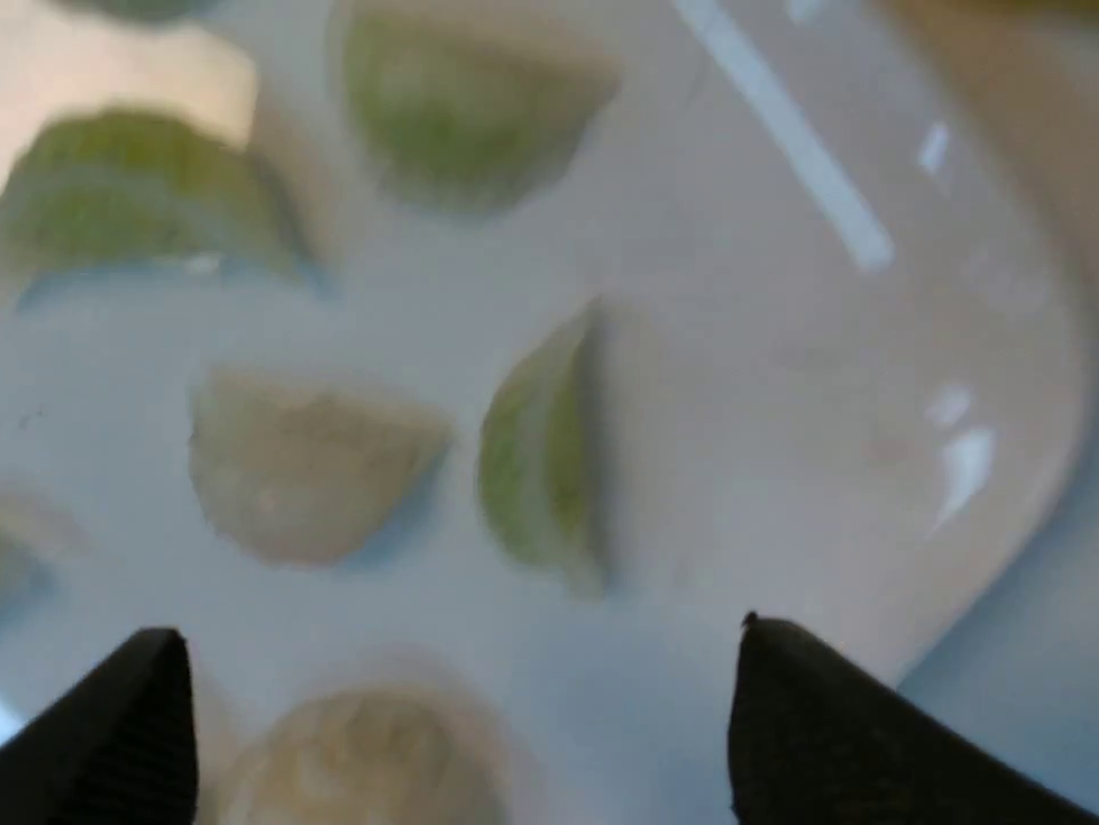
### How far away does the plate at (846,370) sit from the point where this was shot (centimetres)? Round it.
roughly 17 centimetres

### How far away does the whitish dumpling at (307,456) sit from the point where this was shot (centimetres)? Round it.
roughly 19 centimetres

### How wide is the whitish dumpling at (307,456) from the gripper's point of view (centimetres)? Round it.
roughly 4 centimetres

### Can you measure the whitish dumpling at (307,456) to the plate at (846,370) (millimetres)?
roughly 94 millimetres

